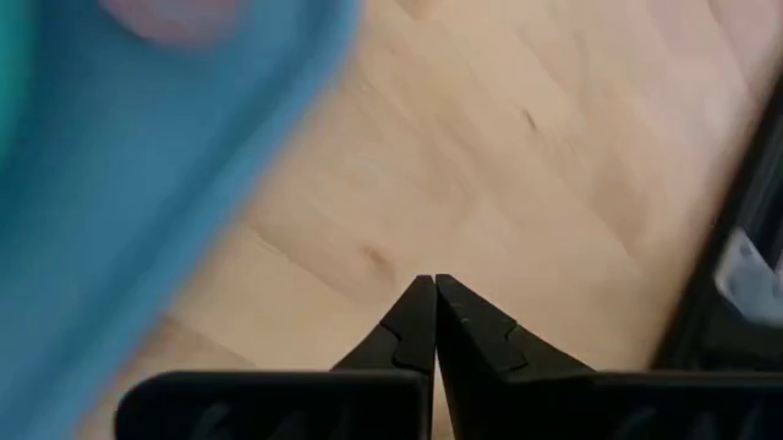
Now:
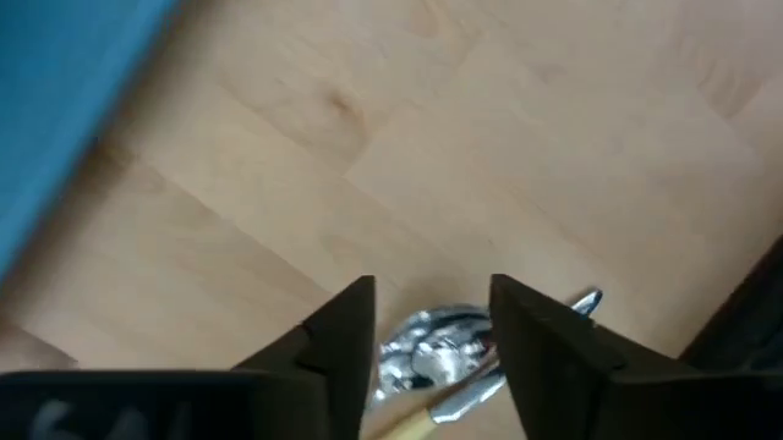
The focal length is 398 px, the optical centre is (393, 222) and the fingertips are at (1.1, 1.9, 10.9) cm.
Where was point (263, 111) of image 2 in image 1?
[309, 268]
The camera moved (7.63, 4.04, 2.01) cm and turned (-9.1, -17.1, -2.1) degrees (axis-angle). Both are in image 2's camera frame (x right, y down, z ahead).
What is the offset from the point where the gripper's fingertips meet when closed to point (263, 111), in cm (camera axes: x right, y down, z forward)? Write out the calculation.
Same point in image 1: (309, 268)
Lens distortion: small
Without the rotation = (309, 268) rotated by (9.1, 17.1, 2.1) degrees = (429, 203)
Shift in x = 429 - 263 = 166 px
Pixels from centre = 429 - 393 = 36 px
Depth = (focal length * move right - pixels from centre * move ahead) / shift = (398 * 7.63 - 36 * 2.01) / 166 = (3036.74 - 72.36) / 166 = 2964.38 / 166 = 17.9 cm
Right of the camera = (x - centre x) * depth / focal length = (263 - 393) * 17.9 / 398 = -5.8 cm
Down from the camera = (y - centre y) * depth / focal length = (111 - 222) * 17.9 / 398 = -5.0 cm
From the fingertips = (right, down, depth) - fingertips = (-5.8, -5.0, 17.9) - (1.1, 1.9, 10.9) = (-6.9, -6.9, 7.0) cm
Between the fingers? no
